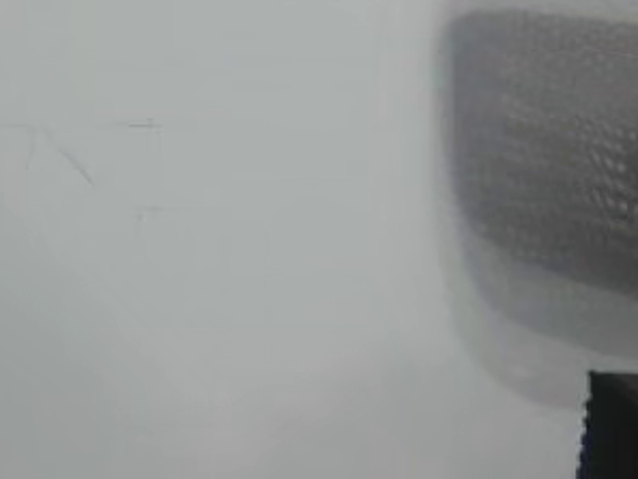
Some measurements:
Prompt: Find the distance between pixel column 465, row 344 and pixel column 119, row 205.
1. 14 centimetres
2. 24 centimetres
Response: 1

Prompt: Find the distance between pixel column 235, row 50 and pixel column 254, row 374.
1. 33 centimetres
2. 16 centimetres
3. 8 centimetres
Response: 2

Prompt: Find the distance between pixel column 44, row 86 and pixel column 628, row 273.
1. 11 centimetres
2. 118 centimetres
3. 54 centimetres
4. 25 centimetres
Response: 4

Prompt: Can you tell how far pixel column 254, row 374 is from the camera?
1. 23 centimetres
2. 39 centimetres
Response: 2

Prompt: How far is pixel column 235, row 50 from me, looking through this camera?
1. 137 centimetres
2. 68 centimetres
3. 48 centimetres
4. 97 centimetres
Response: 3

